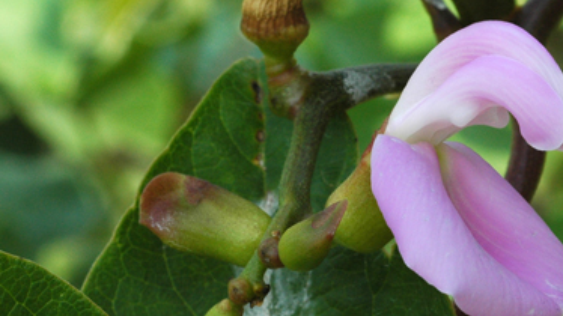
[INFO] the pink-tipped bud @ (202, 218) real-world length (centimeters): 1.2
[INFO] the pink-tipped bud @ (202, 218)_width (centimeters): 0.7
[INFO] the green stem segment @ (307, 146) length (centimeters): 2.5
